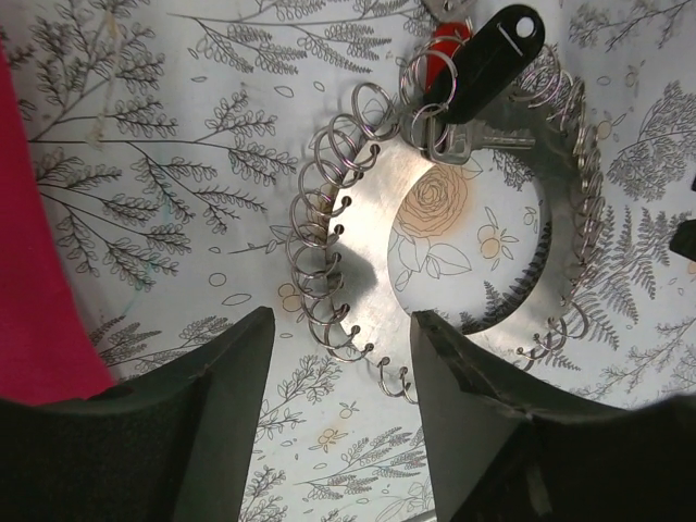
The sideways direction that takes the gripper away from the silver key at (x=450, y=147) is left.
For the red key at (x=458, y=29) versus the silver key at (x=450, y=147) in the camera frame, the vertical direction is up.
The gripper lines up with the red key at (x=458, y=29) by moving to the right.
